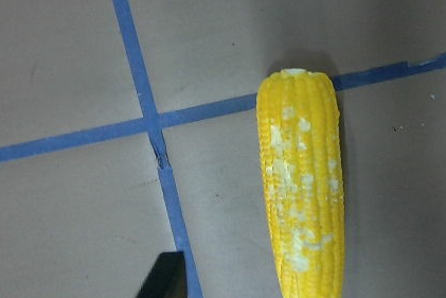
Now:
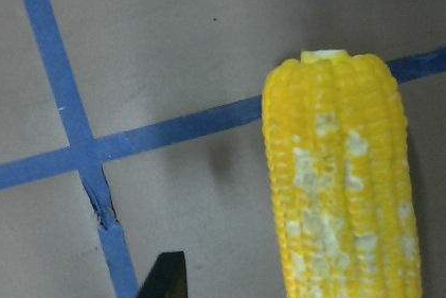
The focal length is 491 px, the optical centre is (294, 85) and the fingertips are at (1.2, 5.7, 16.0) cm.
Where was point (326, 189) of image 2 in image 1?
[286, 149]
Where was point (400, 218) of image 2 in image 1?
[329, 168]
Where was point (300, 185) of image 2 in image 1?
[273, 146]
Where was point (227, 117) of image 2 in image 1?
[238, 104]
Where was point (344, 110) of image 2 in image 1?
[298, 106]
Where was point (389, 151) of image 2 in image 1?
[323, 130]
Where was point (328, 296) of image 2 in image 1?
[286, 208]
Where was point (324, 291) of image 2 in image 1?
[283, 205]
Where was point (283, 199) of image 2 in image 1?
[264, 154]
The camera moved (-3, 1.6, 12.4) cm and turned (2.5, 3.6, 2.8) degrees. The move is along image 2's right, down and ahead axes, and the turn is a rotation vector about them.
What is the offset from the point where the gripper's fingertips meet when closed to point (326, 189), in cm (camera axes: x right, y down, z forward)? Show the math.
In image 1: (286, 149)
Lens distortion: small
Without the rotation = (286, 149) rotated by (-2.5, -3.6, -2.8) degrees = (259, 172)
Parallax in x = 259 - 326 = -67 px
Pixels from centre = 259 - 294 = -35 px
Depth = (focal length × move right - pixels from centre × move ahead) / parallax = (491 × (-3) - (-35) × 12.4) / (-67) = (-1473 - (-434)) / (-67) = -1039 / (-67) = 15.5 cm
Right of the camera = (x - centre x) × depth / focal length = (326 - 294) × 15.5 / 491 = 1.0 cm
Down from the camera = (y - centre y) × depth / focal length = (189 - 85) × 15.5 / 491 = 3.3 cm
Offset = (right, down, depth) - fingertips = (1.0, 3.3, 15.5) - (1.2, 5.7, 16.0) = (-0.2, -2.4, -0.5) cm
Is that point where the fingertips would close? no
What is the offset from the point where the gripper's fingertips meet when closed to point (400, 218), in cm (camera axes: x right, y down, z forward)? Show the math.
In image 1: (329, 168)
Lens distortion: small
Without the rotation = (329, 168) rotated by (-2.5, -3.6, -2.8) degrees = (303, 189)
Parallax in x = 303 - 400 = -97 px
Pixels from centre = 303 - 294 = 9 px
Depth = (focal length × move right - pixels from centre × move ahead) / parallax = (491 × (-3) - 9 × 12.4) / (-97) = (-1473 - 111.6) / (-97) = -1584.6 / (-97) = 16.3 cm
Right of the camera = (x - centre x) × depth / focal length = (400 - 294) × 16.3 / 491 = 3.5 cm
Down from the camera = (y - centre y) × depth / focal length = (218 - 85) × 16.3 / 491 = 4.4 cm
Offset = (right, down, depth) - fingertips = (3.5, 4.4, 16.3) - (1.2, 5.7, 16.0) = (2.3, -1.3, 0.3) cm
Is that point where the fingertips would close? maybe
